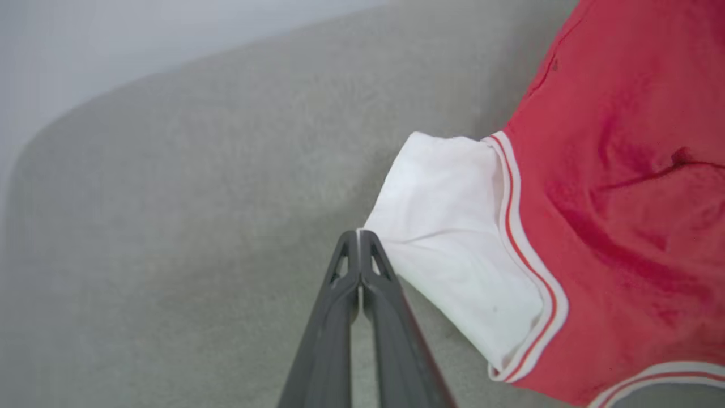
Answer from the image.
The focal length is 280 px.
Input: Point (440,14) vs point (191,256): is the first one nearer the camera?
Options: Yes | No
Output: No
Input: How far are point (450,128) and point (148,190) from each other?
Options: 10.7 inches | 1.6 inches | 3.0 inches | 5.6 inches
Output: 10.7 inches
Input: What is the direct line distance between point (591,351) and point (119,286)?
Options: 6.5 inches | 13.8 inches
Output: 13.8 inches
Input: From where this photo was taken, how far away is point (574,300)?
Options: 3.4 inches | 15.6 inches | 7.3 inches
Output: 7.3 inches
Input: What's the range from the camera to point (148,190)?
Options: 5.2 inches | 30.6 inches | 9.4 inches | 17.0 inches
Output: 9.4 inches
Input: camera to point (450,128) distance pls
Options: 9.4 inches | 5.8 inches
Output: 9.4 inches
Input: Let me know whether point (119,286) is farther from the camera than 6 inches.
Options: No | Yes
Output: Yes
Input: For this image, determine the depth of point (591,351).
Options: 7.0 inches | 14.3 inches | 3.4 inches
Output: 7.0 inches
